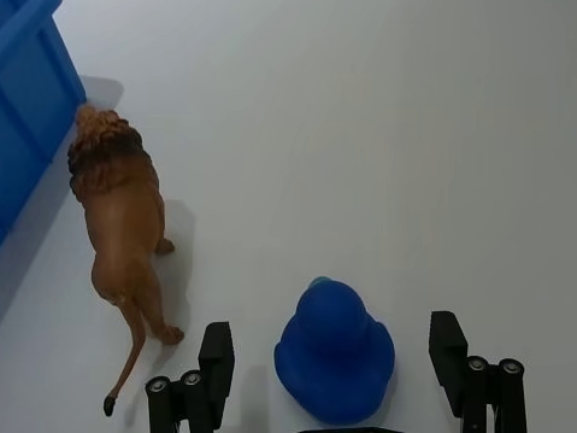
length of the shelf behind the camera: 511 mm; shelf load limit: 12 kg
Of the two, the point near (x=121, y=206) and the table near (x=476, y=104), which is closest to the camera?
point near (x=121, y=206)

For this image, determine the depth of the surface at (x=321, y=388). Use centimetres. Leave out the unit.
17.2

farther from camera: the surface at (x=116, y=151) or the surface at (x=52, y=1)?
surface at (x=52, y=1)

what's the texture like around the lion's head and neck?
it has a rough, sculpted mane with darker brown patches.

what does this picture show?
a toy lion and a blue rubber-duck-like toy sit on a pale surface, with a blue container at the left edge and black gripper fingers at the bottom.

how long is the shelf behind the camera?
511 mm

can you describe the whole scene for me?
it's a view down onto a plain, pale surface with a brown toy lion on the left and a blue duck-shaped toy near the bottom, between two black gripper fingers. part of a blue plastic container shows in the top left corner. the rest of the surface is mostly empty.

